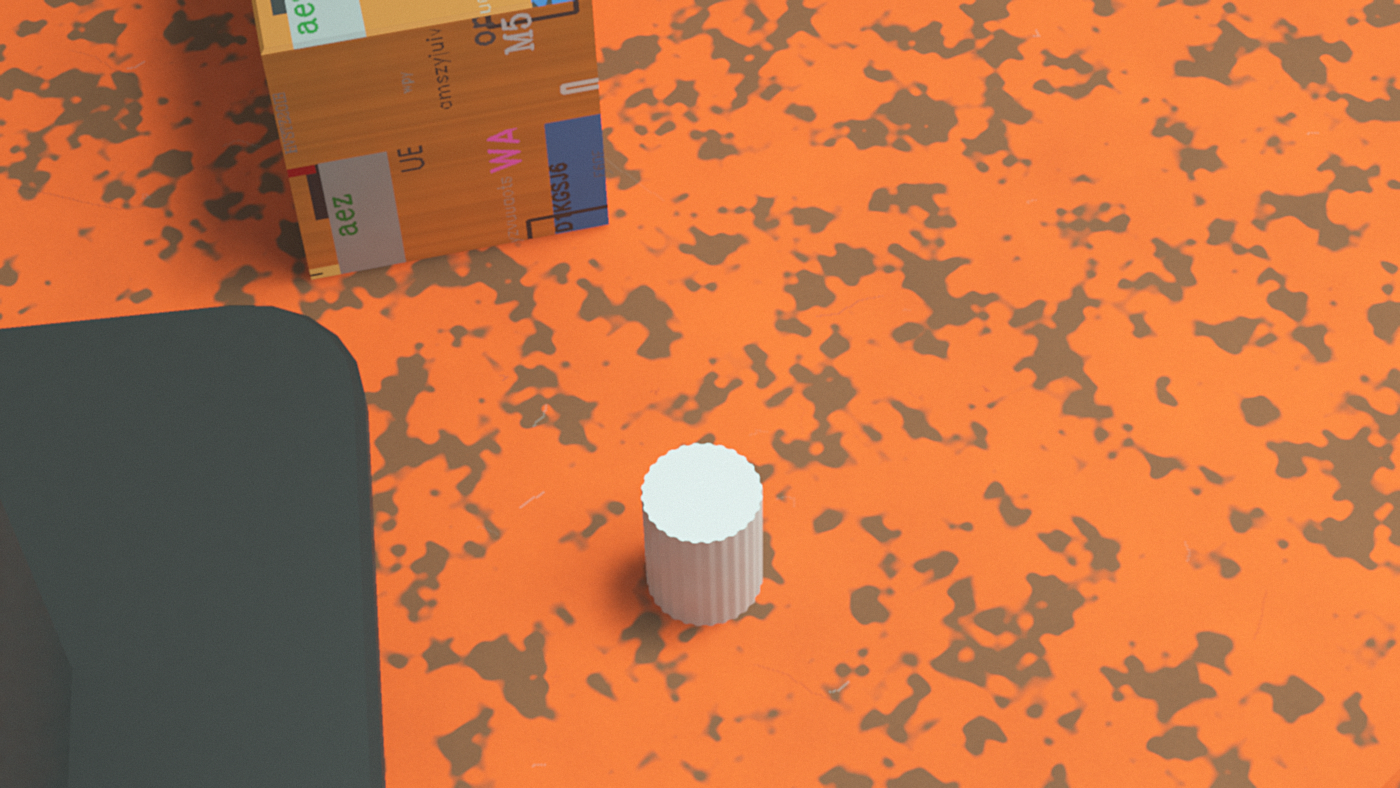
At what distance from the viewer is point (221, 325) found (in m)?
0.510

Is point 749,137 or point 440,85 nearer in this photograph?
point 440,85

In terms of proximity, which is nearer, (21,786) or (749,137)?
(21,786)

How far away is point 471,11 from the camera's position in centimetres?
48.1

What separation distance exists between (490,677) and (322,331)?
0.270ft

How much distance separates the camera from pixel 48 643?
1.463 ft

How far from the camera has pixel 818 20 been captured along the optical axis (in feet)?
1.874

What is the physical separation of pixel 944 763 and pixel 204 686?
5.24 inches

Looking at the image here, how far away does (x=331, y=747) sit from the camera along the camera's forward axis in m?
0.453

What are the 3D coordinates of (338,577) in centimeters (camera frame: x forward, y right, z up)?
(47.4, -6.7, -3.4)

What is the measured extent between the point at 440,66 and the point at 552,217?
5.2 cm

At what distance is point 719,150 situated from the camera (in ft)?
1.801

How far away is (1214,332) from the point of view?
1.695ft

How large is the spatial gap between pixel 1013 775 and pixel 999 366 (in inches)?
3.60

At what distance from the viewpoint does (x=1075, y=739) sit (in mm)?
462

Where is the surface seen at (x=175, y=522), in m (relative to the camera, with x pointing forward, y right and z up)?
(0.482, -0.098, -0.024)

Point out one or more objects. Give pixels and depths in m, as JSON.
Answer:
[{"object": "cap", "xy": [703, 533], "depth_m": 0.457}]

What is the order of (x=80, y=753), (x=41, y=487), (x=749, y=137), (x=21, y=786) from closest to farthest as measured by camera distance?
(x=21, y=786)
(x=80, y=753)
(x=41, y=487)
(x=749, y=137)
